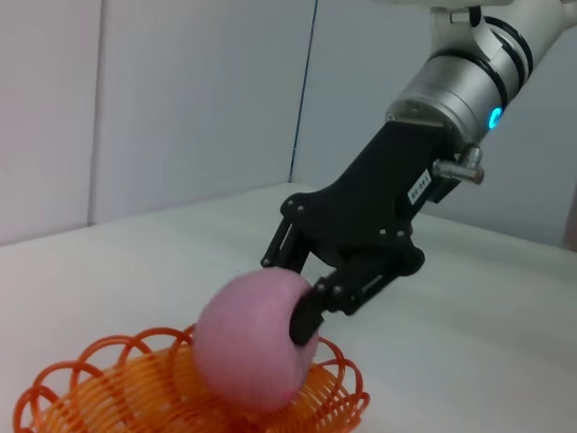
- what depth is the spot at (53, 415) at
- 0.268 meters, roughly.
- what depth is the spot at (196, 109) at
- 0.688 meters, roughly.
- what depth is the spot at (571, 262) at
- 0.703 meters, roughly.
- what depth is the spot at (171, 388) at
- 0.305 meters, roughly.
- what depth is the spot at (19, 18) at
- 0.486 meters, roughly.
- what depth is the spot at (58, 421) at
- 0.268 meters, roughly.
